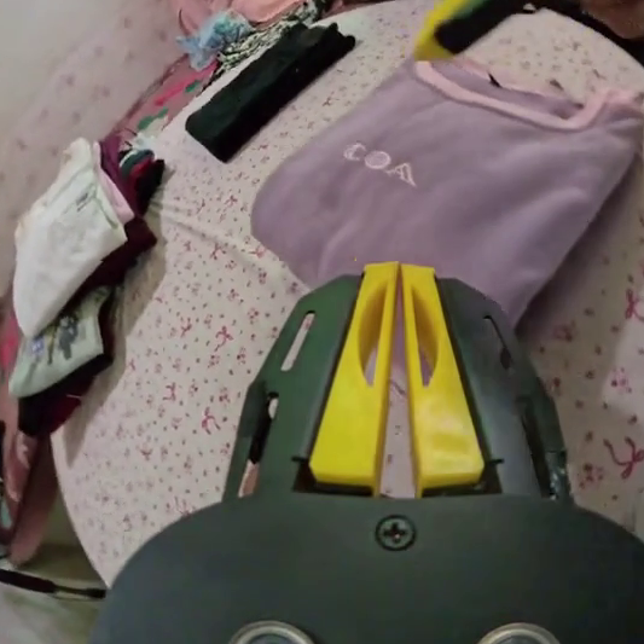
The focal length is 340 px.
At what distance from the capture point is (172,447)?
0.394m

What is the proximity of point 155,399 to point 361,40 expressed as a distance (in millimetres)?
725

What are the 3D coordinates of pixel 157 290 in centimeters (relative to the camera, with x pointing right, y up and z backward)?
(-26.9, 4.3, -52.8)

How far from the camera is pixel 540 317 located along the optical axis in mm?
223

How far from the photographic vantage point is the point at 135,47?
1.742 m

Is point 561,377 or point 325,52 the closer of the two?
point 561,377

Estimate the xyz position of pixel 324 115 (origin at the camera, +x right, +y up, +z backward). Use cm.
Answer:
(-0.8, 31.8, -46.8)

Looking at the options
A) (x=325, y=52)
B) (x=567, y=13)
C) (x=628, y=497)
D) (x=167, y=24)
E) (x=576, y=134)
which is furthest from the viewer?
(x=167, y=24)

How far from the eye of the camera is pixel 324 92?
502 mm

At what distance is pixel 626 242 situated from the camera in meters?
0.195

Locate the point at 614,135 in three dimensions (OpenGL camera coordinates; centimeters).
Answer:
(23.3, 14.6, -17.6)

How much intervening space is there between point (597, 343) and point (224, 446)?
0.358m

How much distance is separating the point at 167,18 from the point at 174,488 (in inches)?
111.32

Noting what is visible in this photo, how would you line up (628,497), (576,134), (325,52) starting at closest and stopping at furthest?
(628,497) < (576,134) < (325,52)

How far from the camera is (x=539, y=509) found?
47 mm

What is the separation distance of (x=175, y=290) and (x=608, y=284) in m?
0.534

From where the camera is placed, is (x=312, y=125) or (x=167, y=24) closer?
(x=312, y=125)

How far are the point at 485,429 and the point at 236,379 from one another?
1.088ft

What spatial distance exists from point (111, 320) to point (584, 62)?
860 millimetres

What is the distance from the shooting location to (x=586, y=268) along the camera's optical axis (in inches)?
8.28

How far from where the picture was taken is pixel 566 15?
11.47 inches

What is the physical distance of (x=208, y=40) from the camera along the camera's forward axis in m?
1.222

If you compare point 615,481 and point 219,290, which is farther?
point 219,290
